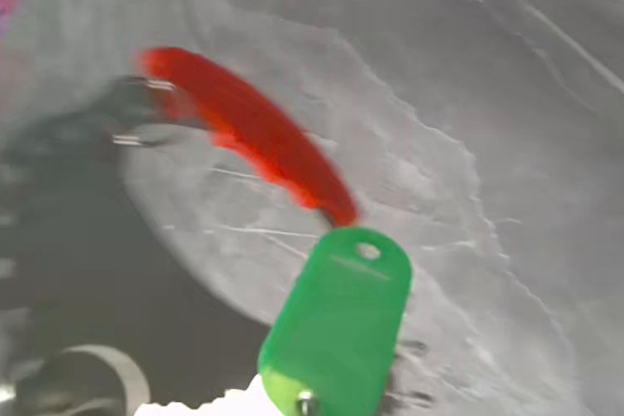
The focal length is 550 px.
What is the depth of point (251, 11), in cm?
47.6
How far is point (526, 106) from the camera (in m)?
0.340
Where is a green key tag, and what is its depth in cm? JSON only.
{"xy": [336, 331], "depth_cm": 9.9}
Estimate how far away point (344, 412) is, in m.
0.093
